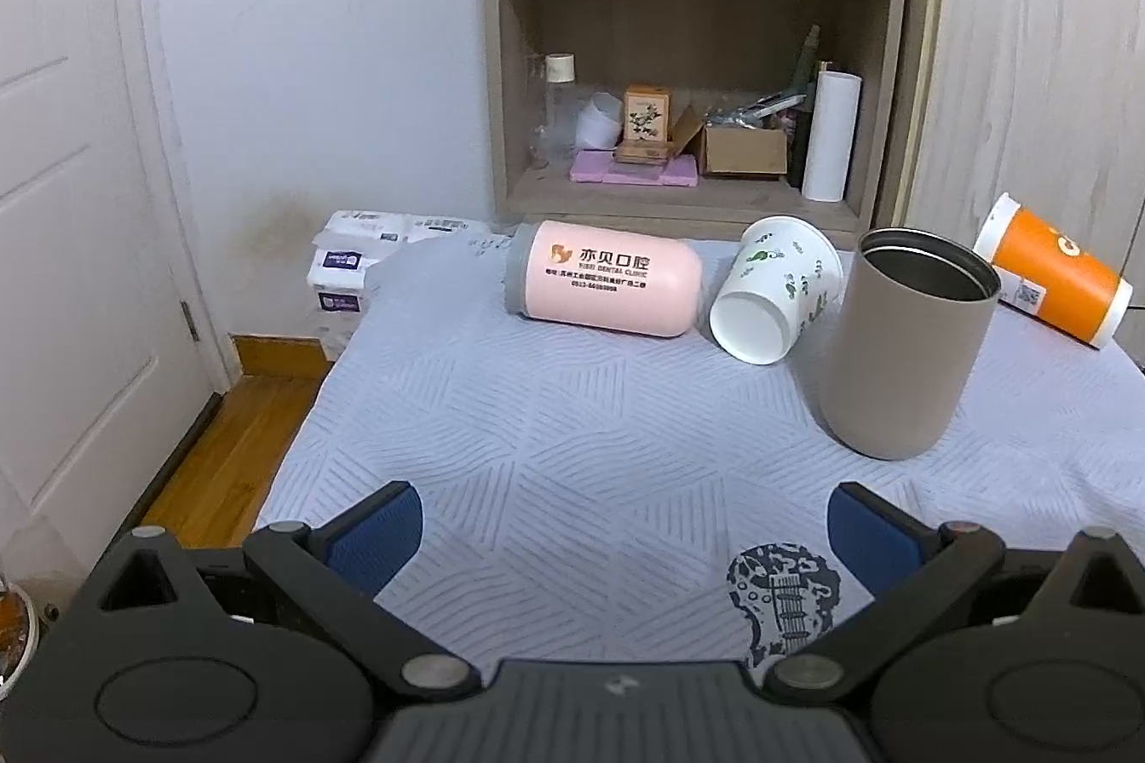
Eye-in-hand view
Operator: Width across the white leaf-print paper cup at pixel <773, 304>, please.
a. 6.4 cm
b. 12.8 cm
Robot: a
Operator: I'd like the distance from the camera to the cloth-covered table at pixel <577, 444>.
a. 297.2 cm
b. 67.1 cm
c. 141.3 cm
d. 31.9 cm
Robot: d
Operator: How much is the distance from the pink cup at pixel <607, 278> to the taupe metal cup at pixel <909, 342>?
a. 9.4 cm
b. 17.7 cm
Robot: b
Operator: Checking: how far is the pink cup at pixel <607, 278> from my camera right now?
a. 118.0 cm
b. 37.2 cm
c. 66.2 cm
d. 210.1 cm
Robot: b
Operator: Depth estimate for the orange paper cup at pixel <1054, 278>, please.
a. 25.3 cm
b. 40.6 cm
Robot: b
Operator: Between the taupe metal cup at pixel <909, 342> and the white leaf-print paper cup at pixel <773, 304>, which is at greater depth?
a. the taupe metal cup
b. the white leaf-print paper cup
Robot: b
